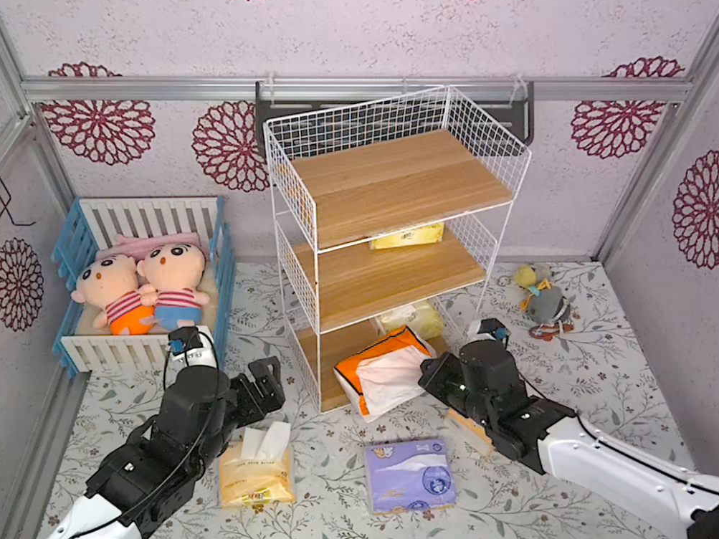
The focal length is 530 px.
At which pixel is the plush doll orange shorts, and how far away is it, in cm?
(112, 285), 102.0 cm
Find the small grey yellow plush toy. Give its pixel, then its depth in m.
(545, 304), 1.086 m
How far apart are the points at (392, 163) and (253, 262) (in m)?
0.53
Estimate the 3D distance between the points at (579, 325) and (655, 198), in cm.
29.9
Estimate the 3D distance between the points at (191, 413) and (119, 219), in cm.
68.2
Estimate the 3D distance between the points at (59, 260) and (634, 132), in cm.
113.4
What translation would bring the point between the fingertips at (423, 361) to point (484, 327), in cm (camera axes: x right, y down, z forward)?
7.8, -5.9, -8.2
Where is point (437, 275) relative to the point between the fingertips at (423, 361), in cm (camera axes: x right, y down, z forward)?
2.0, -14.1, -1.7
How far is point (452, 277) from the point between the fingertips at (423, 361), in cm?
14.7
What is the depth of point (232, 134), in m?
1.04
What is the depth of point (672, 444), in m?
0.95
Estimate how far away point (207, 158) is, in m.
1.08
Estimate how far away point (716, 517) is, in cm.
44.0
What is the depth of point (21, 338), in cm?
99.4
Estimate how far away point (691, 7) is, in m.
0.87
